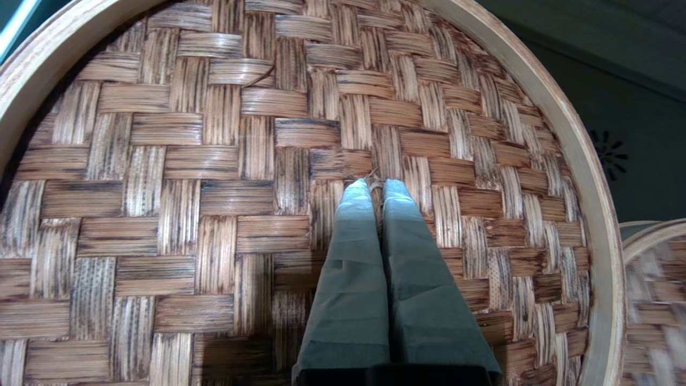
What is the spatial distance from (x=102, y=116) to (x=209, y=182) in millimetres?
52

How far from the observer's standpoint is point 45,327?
126 millimetres

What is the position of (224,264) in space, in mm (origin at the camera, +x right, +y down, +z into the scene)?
(-48, 28, 141)

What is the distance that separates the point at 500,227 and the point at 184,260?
0.479 ft

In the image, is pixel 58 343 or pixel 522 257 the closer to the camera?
pixel 58 343

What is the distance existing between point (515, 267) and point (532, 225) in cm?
2.4

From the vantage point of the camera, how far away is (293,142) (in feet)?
0.516

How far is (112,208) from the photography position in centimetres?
13.7

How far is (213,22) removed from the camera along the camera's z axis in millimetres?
162

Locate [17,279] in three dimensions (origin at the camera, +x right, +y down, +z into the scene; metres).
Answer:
(-0.118, 0.030, 0.125)

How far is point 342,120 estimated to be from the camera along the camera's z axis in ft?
0.543

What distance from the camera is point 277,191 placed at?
0.495 ft

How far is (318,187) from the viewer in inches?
6.12

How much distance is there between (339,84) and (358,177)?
0.048 m

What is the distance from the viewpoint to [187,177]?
144mm

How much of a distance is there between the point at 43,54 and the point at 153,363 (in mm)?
124

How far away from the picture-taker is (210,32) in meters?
0.161

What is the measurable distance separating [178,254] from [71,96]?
0.079 meters

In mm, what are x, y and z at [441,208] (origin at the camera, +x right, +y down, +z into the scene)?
(47, 7, 168)
